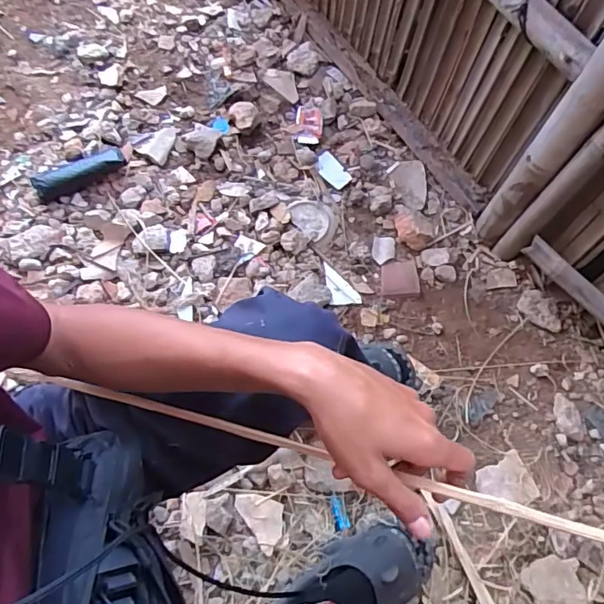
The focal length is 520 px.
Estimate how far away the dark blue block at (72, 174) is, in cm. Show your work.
Endpoints: (35, 191), (125, 159)
Actual span: about 22.2 cm
Apparent span = sqrt((125 - 35)^2 + (191 - 159)^2) = 96 px
Distance from the camera = focal length * actual span / apparent span = 520 * 22.2 / 96 = 120.2 cm
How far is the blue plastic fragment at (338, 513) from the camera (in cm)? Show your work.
Endpoints: (335, 495), (344, 531)
Actual span: about 6.9 cm
Apparent span = sqrt((344 - 335)^2 + (531 - 495)^2) = 37 px
Distance from the camera = focal length * actual span / apparent span = 520 * 6.9 / 37 = 97.0 cm
